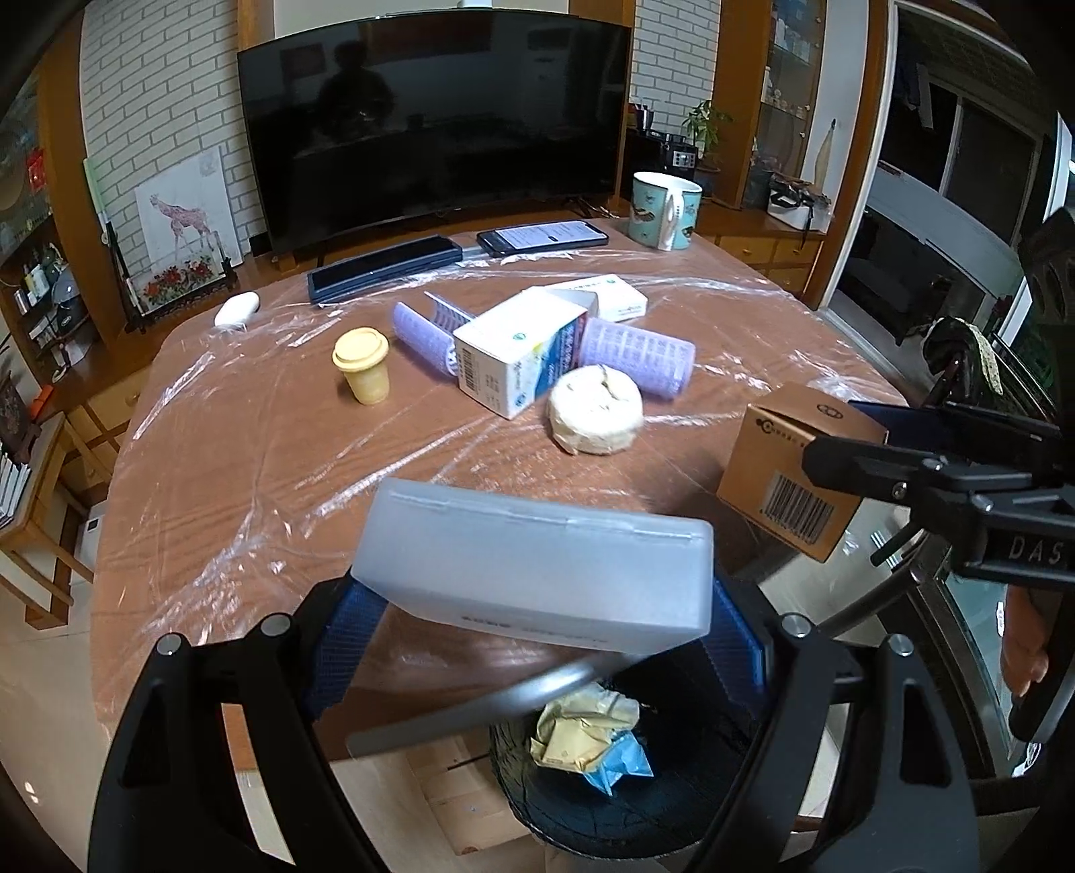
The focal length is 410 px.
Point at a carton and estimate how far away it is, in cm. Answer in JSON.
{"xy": [512, 352], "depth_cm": 22.2}
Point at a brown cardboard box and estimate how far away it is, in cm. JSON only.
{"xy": [766, 486], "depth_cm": 14.0}
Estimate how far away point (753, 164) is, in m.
1.580
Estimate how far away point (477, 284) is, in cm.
35.9
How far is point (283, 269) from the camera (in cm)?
107.2
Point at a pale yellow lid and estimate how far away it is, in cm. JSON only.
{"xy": [360, 350], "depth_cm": 22.9}
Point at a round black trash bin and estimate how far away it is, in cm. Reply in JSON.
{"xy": [692, 734], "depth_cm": 33.1}
